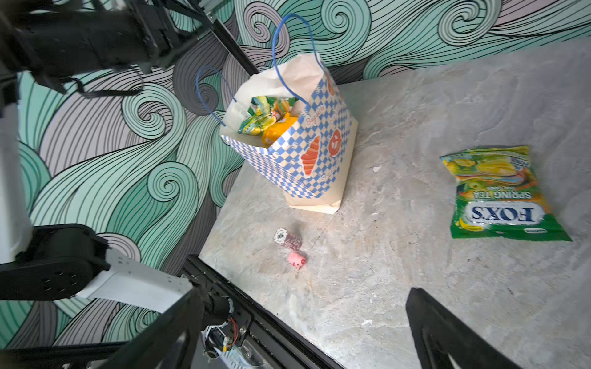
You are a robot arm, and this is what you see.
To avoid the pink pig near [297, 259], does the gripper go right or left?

Right

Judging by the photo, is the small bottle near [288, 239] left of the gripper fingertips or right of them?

Left

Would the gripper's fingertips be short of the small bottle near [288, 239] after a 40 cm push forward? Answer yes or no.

No

